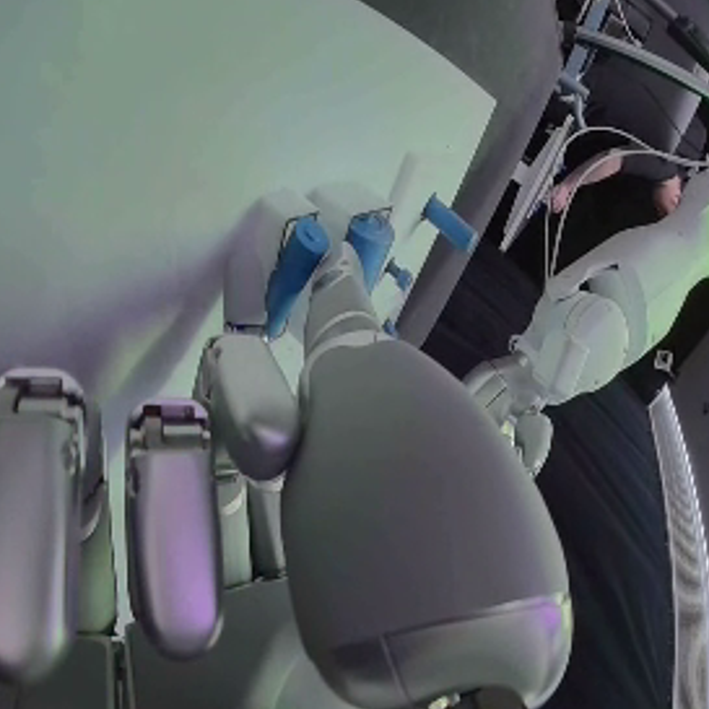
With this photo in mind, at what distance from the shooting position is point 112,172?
6.8 cm

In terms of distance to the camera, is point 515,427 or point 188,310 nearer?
point 188,310

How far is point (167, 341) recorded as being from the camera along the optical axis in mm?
115

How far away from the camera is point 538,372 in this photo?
339mm

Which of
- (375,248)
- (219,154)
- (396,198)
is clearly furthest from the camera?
(396,198)

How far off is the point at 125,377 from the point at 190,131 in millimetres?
71

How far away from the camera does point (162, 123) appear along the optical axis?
73mm

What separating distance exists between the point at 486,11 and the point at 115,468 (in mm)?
302

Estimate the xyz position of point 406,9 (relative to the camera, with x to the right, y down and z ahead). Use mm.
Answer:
(27, -121, 127)

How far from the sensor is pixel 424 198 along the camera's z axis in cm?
25.2

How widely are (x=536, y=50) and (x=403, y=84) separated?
31.6 centimetres

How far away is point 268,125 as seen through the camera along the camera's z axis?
10.4 cm

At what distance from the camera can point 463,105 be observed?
233 millimetres

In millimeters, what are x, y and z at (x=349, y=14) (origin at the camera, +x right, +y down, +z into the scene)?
(2, -97, 104)

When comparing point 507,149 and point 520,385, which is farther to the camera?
point 507,149

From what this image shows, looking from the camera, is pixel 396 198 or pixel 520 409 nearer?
pixel 396 198

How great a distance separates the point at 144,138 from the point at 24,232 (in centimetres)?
3.4

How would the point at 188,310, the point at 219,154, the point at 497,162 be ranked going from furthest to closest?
1. the point at 497,162
2. the point at 188,310
3. the point at 219,154

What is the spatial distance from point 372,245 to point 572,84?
133.6 cm

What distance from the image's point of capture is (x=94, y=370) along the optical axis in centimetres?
9.1

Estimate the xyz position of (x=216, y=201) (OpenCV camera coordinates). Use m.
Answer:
(-0.043, -0.040, 0.103)

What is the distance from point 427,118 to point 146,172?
17.4 cm

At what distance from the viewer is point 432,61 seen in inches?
6.56
